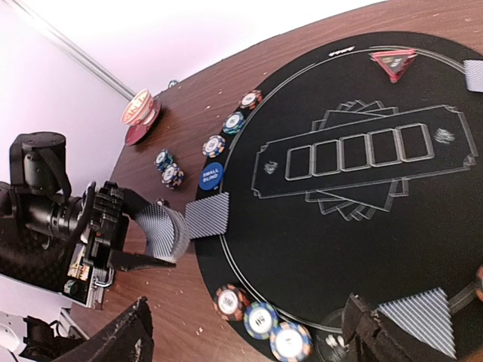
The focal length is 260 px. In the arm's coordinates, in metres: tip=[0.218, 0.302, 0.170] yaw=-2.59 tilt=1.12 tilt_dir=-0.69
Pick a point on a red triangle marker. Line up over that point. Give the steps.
Red triangle marker: at (395, 62)
Spot straight below the gripper: (346, 318)
Offset right in the picture ≈ 0.149 m
Offset up in the picture ≈ 0.285 m
Picture right, in the arm's axes = (cos(yaw), sin(yaw)) = (cos(-2.59), sin(-2.59)) = (-0.852, -0.524)
Picture up, in the arm's axes = (-sin(yaw), cos(yaw)) = (0.524, -0.852)
Move = offset right · picture right + offset up · picture up = 0.149 · (-0.852, -0.524) + 0.285 · (0.524, -0.852) = (0.022, -0.321) m
New position = tip + move = (0.218, 0.302) + (0.022, -0.321) = (0.240, -0.019) m
Length of the move = √(0.022² + (-0.321)²) = 0.322 m
Already lined up (within 0.02 m)? 0.322 ≥ 0.02, so no
